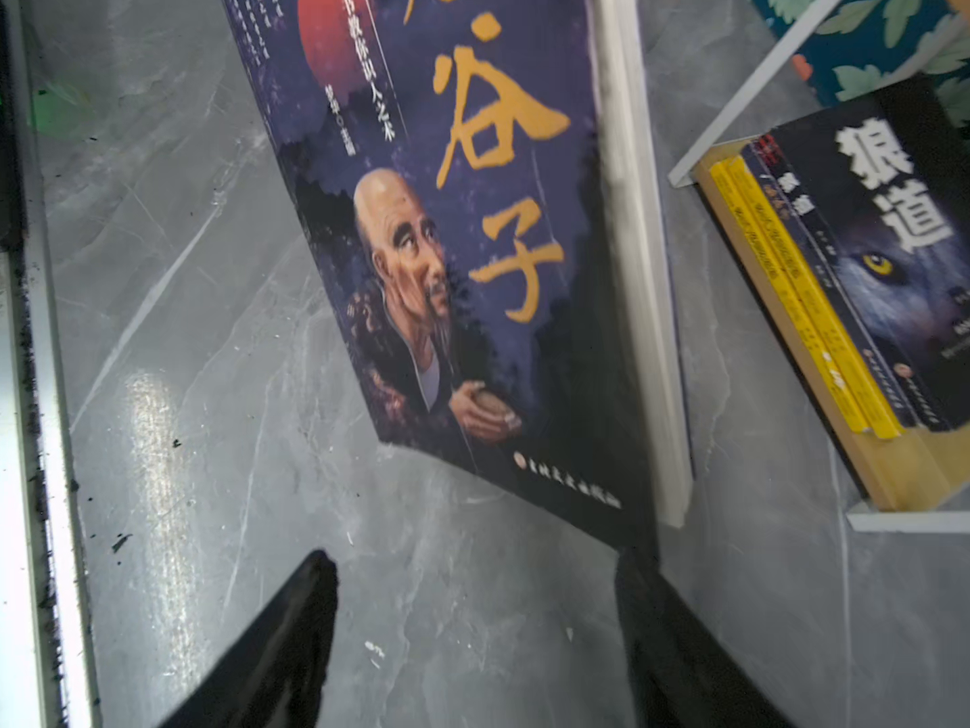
The dark book @ (939, 277) is the destination. Which way should the navy book @ (425, 85) be pushed: left or right?

right

The navy book @ (425, 85) won't move. To reach it, does the dark book @ (939, 277) go up or down in the image?

up

Versus the navy book @ (425, 85), is the dark book @ (939, 277) closer or farther in camera depth?

farther

